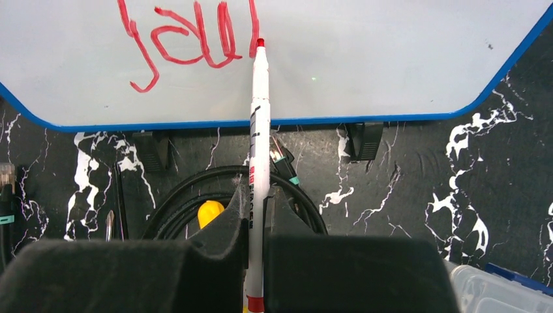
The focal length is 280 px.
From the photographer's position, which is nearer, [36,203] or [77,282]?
[77,282]

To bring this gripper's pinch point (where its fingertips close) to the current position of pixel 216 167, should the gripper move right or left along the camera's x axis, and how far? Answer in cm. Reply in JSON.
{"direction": "left", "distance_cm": 3.6}

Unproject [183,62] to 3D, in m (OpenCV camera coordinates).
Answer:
(-0.050, -0.052, 0.151)

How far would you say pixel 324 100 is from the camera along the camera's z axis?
0.175 meters

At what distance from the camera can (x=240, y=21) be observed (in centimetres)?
13.4

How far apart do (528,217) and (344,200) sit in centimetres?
14.4

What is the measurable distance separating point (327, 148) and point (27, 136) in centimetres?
23.1

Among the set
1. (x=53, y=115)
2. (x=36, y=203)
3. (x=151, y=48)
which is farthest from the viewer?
(x=36, y=203)

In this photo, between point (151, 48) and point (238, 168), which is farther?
point (238, 168)

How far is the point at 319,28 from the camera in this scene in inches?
5.44

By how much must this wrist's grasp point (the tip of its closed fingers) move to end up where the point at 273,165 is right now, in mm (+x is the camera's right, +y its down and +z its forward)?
(5, -13, 65)

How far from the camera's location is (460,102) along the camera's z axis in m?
0.184

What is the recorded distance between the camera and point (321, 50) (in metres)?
0.148

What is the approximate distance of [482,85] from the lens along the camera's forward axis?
0.173 meters

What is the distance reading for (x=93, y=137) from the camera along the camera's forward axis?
21.6cm

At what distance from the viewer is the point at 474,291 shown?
174 mm

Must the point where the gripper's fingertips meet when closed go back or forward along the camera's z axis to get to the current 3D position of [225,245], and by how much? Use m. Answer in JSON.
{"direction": "back", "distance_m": 0.078}

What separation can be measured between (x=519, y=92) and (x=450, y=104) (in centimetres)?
8.9

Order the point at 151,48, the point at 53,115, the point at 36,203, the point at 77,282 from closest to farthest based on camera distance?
1. the point at 77,282
2. the point at 151,48
3. the point at 53,115
4. the point at 36,203

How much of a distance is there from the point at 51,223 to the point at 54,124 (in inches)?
3.31

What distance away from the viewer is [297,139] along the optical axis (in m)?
0.218

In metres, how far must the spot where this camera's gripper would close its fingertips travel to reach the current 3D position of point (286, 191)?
0.064

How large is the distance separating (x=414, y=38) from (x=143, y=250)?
6.25 inches

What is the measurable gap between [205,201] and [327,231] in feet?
0.311

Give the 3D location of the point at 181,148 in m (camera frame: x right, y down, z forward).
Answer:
(-0.073, -0.009, 0.217)

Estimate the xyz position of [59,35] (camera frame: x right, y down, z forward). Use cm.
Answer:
(-10.4, -5.9, 13.3)

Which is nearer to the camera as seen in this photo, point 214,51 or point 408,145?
point 214,51
